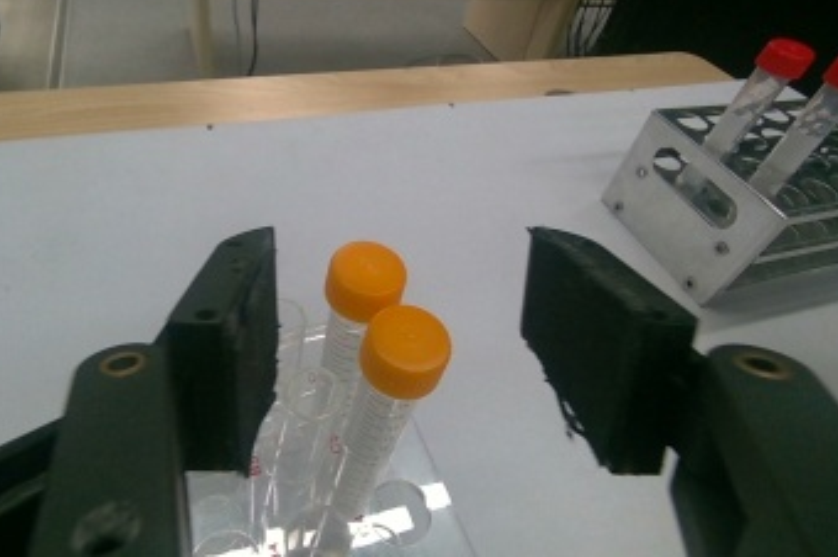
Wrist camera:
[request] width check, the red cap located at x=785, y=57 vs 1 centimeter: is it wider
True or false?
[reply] true
